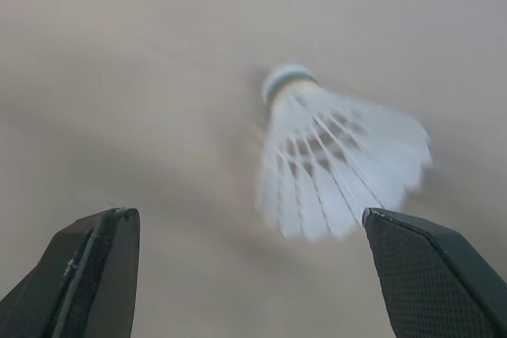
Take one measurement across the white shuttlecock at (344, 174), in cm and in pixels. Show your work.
True size ≈ 6.4 cm
Edges: (266, 138), (402, 201)
Apparent size = √((402 − 266)² + (201 − 138)²) = 150 px
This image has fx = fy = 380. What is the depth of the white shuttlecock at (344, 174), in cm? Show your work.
Distance = focal length × true size ÷ apparent size = 380 × 6.4 ÷ 150 = 16.2 cm
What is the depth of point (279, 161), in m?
0.162
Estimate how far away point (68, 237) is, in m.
0.072
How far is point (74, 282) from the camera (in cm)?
6.2
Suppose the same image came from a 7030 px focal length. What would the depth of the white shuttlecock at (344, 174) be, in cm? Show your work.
Distance = focal length × true size ÷ apparent size = 7030 × 6.4 ÷ 150 = 299.9 cm
